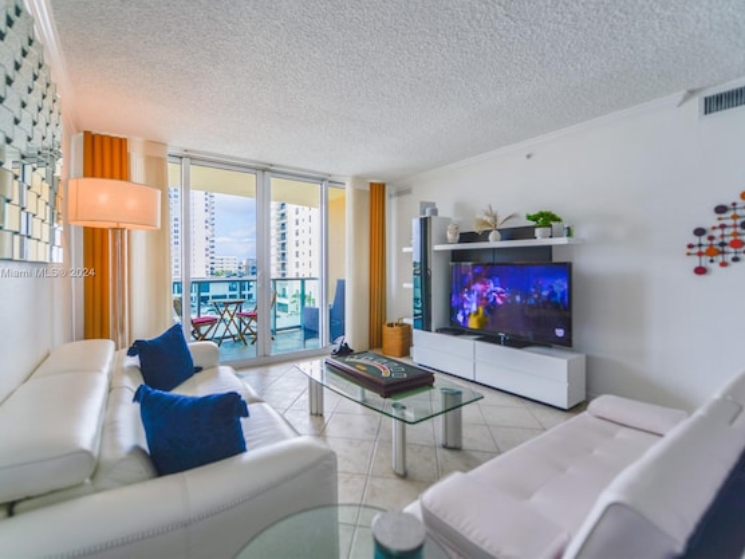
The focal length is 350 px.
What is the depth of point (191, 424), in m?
1.083
